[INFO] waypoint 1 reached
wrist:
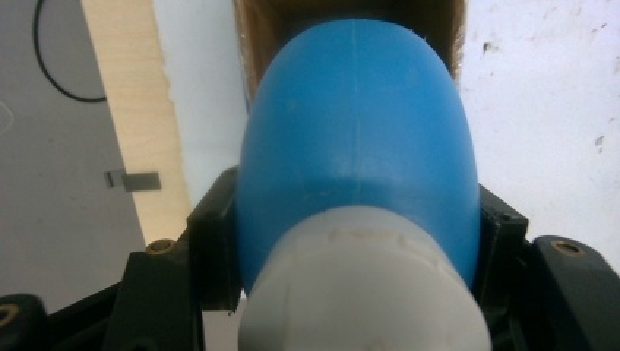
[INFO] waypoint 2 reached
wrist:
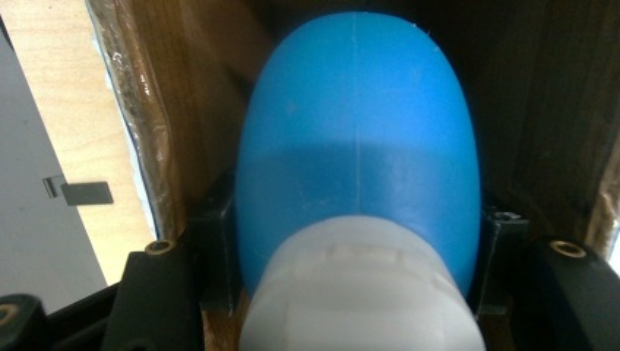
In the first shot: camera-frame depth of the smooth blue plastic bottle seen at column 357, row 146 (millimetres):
69
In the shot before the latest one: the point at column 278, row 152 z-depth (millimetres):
74
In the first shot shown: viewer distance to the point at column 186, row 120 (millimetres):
333
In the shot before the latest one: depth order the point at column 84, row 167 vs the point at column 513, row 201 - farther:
point at column 84, row 167
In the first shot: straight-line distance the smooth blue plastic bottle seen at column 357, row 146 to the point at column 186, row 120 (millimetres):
303
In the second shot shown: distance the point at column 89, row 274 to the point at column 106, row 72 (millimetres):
1184
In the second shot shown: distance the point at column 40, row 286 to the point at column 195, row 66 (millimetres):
1521
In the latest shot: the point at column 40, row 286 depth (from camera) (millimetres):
1171
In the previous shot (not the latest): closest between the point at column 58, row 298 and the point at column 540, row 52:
point at column 540, row 52
